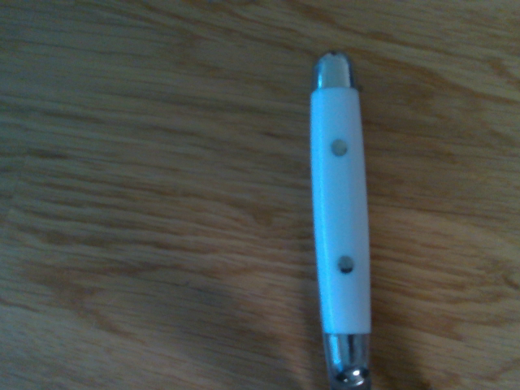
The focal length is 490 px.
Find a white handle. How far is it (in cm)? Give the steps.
Location: (338, 174)
Edge pixels: (333, 88), (347, 333)
Apparent size = sqrt((347 - 333)^2 + (333 - 88)^2) = 245 px
True size: about 7.0 cm
Distance from the camera = focal length * true size / apparent size = 490 * 7.0 / 245 = 14.0 cm
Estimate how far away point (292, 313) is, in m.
0.151
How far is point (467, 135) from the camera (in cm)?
15.8
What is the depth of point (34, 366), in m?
0.151
